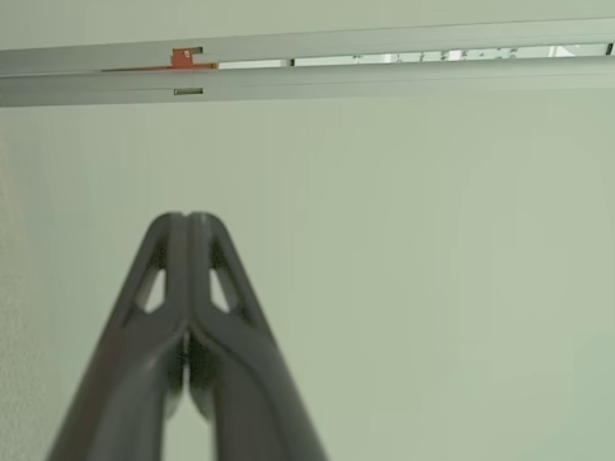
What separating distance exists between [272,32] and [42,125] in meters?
0.303

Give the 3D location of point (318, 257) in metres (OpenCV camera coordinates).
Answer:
(0.013, 0.035, 0.877)

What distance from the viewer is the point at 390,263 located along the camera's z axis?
2.950 feet

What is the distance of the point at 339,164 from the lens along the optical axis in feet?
2.642

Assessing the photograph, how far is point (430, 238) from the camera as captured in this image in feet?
2.900

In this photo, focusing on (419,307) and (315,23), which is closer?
(315,23)

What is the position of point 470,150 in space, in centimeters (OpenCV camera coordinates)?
(19.7, -10.1, 82.2)

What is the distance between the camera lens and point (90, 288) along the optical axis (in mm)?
858

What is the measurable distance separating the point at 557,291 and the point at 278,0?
57.6 centimetres

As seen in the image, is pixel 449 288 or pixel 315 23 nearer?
pixel 315 23

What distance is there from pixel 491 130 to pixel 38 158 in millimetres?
563

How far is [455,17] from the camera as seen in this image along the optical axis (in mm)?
725

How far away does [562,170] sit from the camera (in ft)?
2.805

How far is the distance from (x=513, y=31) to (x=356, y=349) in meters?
0.492

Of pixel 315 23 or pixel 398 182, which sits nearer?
pixel 315 23

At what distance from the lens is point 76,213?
2.595 feet

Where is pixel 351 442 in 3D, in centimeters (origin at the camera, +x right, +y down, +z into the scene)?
(6.9, 35.2, 108.7)

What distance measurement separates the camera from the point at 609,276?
96.0cm

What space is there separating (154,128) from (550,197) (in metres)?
0.516

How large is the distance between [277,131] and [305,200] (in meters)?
0.106

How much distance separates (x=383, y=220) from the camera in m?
0.858
